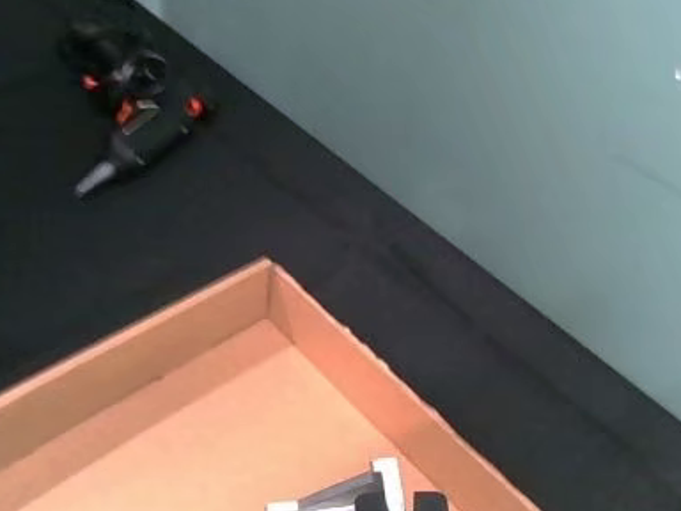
### what depth is the spot at (x=543, y=9) at
(Unit: millimeters) Roughly is fine.
617 millimetres

### Tell me how far into the scene the spot at (x=474, y=288) sits, measured from the camera. (Unit: millimeters) Roughly is fine.
412 millimetres

### Tell me the distance between the spot at (x=220, y=73) and the spot at (x=394, y=219). (Unit: millimeters) Roughly is fine.
191 millimetres

### which is nearer, the spot at (x=527, y=412) or the spot at (x=174, y=96)
The spot at (x=527, y=412)

